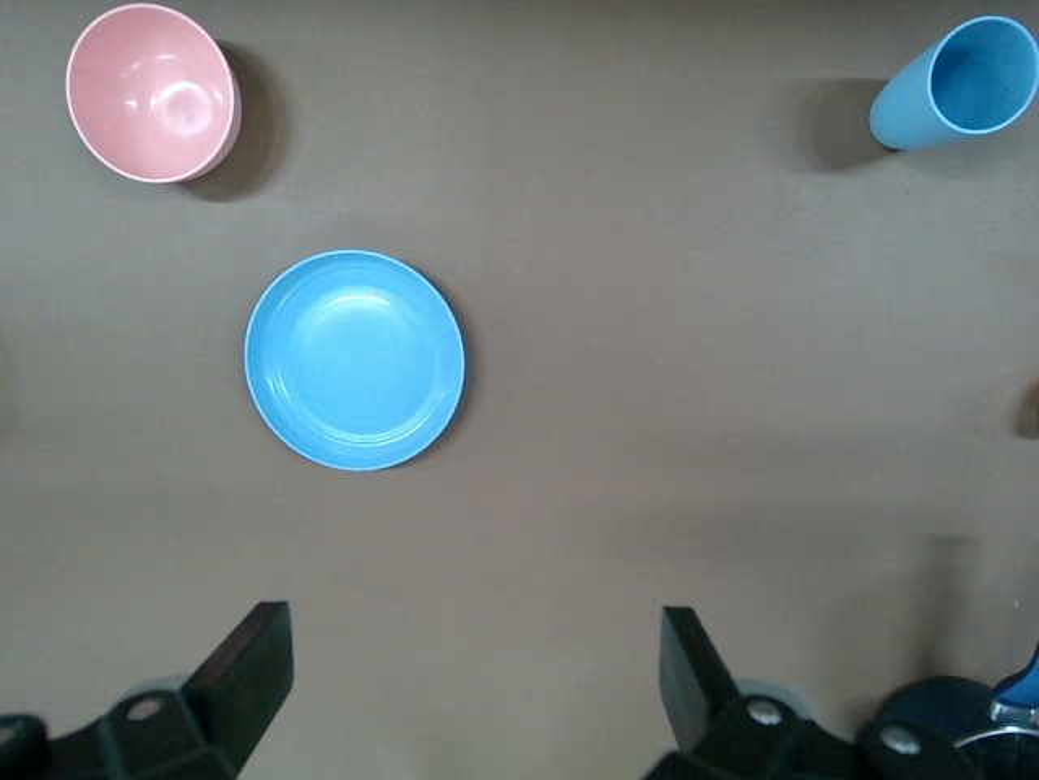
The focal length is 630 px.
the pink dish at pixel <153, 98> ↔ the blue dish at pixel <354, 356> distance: 0.279m
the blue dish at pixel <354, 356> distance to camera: 0.578m
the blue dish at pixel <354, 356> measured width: 0.197m
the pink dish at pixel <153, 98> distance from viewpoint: 0.539m
